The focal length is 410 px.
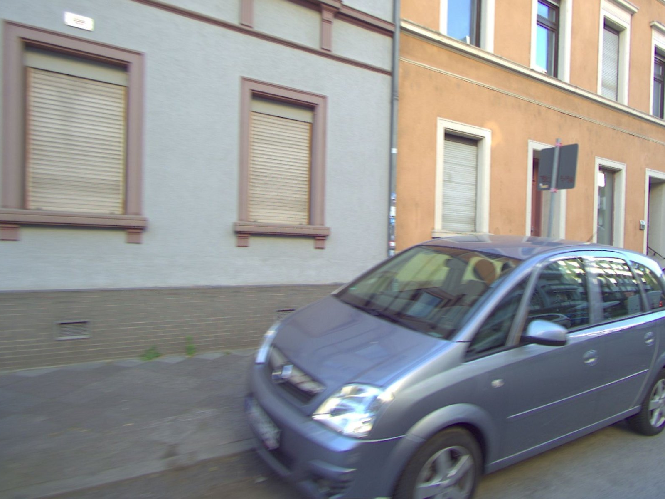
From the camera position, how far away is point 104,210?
16.4 feet

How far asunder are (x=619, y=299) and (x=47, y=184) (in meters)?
5.93

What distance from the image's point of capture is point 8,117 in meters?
4.48

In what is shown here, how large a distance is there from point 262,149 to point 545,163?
4116mm

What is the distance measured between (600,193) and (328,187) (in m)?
8.30

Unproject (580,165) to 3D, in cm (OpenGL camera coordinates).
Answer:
(587, 191, -935)

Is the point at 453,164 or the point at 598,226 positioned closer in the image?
the point at 453,164

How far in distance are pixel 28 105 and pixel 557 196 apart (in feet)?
30.9

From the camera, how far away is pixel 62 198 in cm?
488

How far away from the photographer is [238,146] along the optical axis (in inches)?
222

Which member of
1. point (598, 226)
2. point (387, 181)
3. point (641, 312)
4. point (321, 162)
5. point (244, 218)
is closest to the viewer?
point (641, 312)

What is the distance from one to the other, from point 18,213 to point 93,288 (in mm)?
1022

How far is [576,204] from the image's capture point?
9276 mm

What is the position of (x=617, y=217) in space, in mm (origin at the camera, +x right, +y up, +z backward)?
(7340, 794, -10131)

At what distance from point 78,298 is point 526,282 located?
14.9 feet

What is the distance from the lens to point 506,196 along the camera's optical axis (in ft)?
26.7

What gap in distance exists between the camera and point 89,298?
4.72 meters

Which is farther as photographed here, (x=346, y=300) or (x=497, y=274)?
(x=346, y=300)

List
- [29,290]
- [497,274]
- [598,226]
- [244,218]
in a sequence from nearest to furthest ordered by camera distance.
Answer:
[497,274] → [29,290] → [244,218] → [598,226]

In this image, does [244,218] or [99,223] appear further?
[244,218]

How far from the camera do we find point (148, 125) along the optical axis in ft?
16.7

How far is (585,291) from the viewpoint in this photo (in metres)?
2.93

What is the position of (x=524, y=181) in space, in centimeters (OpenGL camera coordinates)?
(402, 137, -832)
